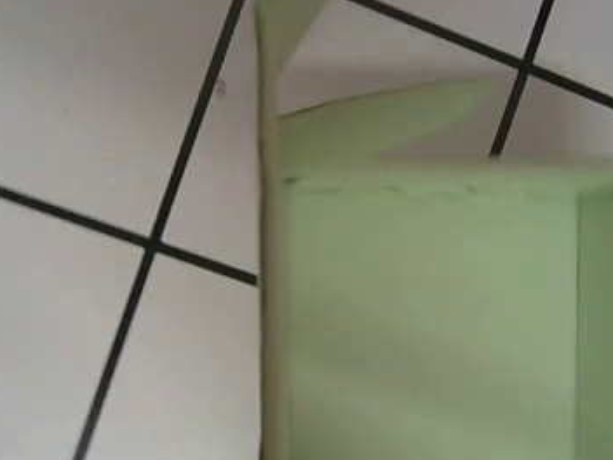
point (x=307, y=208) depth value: 22.9 centimeters
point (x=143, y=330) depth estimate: 22.2 centimeters
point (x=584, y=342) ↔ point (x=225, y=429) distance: 13.1 centimeters
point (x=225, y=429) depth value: 22.7 centimeters
